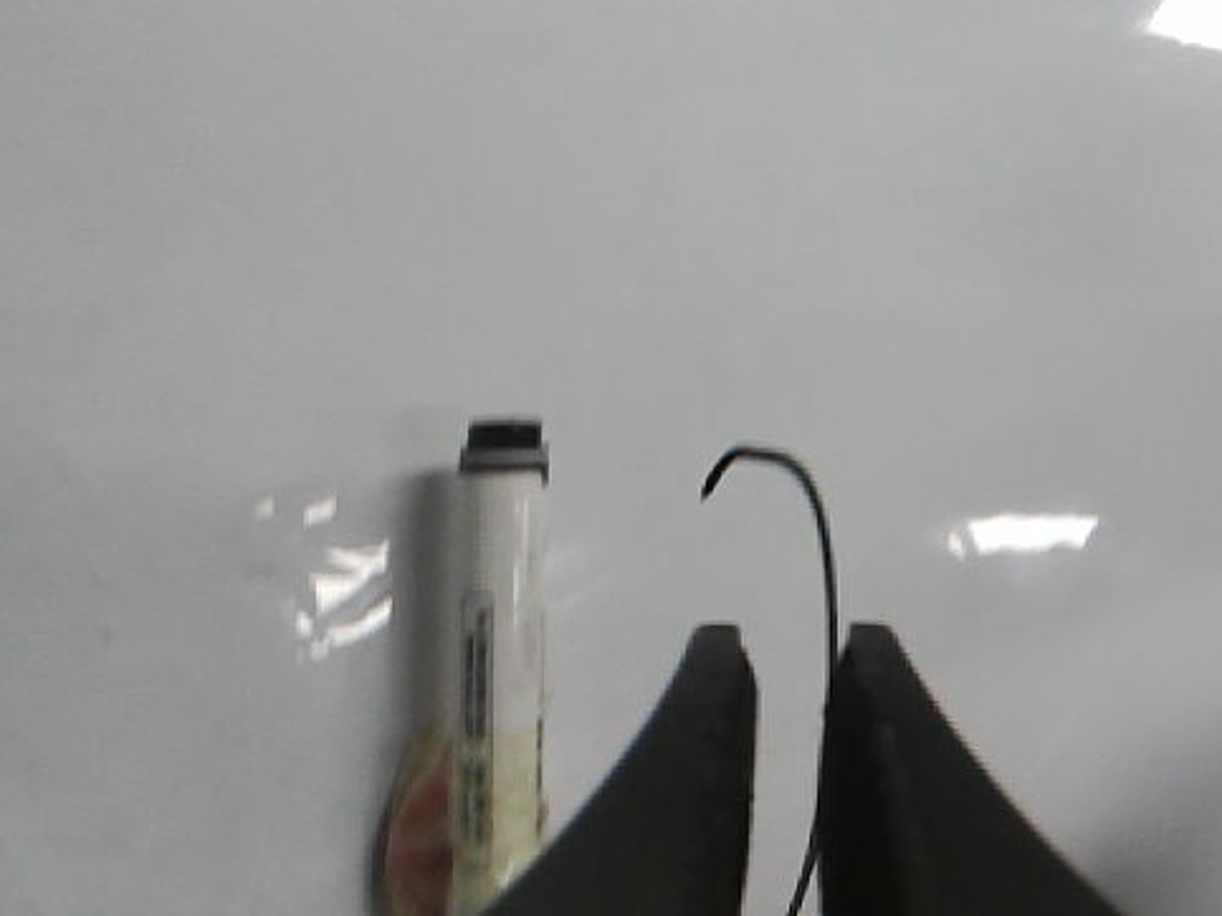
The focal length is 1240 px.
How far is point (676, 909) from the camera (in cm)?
7.0
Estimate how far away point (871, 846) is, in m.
0.081
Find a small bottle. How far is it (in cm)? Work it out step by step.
Location: (497, 808)
Edges: (454, 675), (542, 676)
Size in pixels = sqrt((542 - 454)^2 + (676 - 675)^2) = 88 px
Physical size: about 1.6 cm
Distance = focal length * physical size / size in pixels = 1240 * 1.6 / 88 = 22.5 cm
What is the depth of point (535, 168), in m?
0.237
